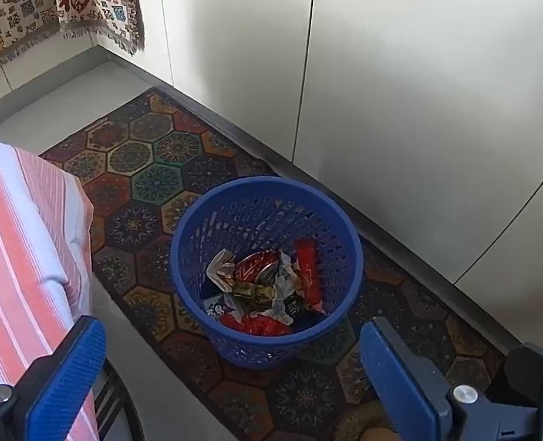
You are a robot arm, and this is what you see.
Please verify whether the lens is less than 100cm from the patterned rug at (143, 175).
Yes.
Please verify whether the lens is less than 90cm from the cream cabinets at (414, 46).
Yes.
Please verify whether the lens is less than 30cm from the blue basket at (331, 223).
No.
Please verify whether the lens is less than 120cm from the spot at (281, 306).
Yes.
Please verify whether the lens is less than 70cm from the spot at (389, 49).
Yes.
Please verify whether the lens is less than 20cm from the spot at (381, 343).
Yes.
